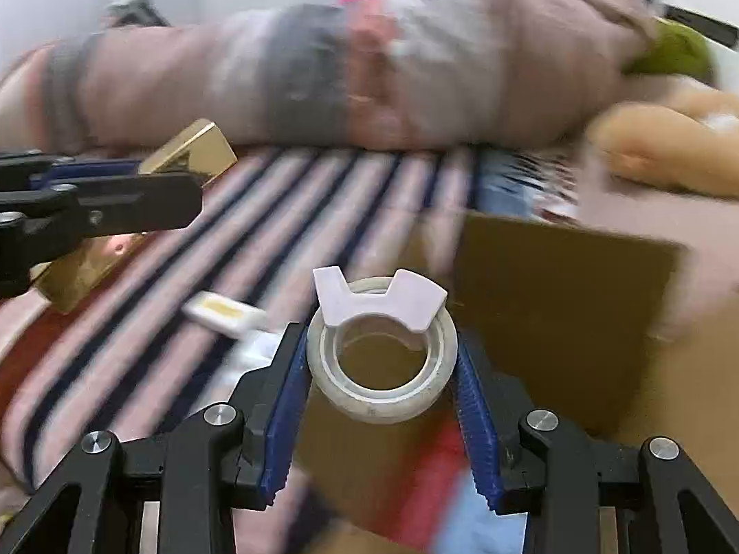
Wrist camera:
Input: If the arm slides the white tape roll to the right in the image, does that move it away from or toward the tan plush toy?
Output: Toward.
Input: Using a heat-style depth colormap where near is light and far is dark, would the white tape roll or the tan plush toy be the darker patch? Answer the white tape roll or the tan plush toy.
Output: The tan plush toy.
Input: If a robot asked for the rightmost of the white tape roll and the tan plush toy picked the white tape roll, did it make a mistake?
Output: Yes.
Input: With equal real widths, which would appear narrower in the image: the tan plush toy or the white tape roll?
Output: The tan plush toy.
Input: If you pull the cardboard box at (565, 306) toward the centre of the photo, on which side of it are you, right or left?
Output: Left.
